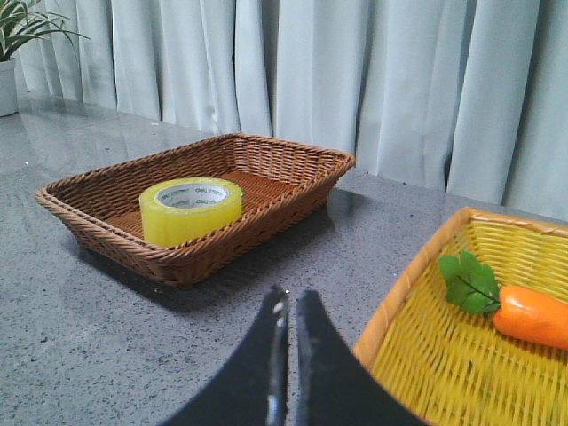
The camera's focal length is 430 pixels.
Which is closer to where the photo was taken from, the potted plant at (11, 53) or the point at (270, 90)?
point at (270, 90)

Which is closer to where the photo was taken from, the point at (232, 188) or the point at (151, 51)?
point at (232, 188)

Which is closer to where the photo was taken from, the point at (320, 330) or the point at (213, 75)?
point at (320, 330)

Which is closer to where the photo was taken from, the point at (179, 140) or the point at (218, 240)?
point at (218, 240)

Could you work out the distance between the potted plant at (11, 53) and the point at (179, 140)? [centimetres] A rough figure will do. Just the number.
51

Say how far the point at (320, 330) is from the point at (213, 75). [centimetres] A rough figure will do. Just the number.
85

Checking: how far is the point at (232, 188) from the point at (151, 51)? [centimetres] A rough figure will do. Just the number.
66

